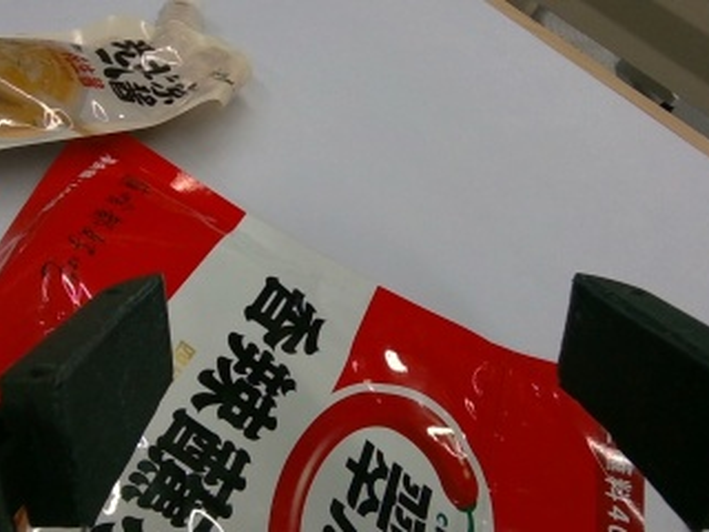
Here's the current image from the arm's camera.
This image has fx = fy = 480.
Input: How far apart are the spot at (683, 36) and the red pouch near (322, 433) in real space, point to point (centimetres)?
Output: Approximately 139.3 cm.
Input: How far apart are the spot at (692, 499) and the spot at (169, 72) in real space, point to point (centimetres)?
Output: Approximately 22.2 cm.
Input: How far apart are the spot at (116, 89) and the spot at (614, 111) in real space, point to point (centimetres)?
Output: Approximately 32.9 cm.
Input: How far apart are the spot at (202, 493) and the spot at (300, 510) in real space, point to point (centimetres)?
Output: Approximately 2.7 cm.
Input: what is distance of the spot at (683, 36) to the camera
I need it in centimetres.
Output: Approximately 115.3 cm.
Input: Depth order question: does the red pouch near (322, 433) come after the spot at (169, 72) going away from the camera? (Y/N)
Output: N.
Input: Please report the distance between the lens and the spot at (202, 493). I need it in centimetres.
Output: Approximately 12.1 cm.
